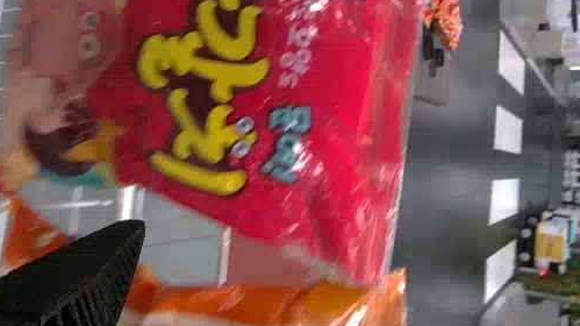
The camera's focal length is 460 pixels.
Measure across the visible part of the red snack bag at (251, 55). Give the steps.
Actual span ≈ 18.0 cm
Edges: (32, 13), (408, 85)
Apparent span = √((408 - 32)² + (85 - 13)²) = 383 px
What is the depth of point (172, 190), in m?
0.193
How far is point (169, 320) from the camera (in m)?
0.198
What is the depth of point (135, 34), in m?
0.195
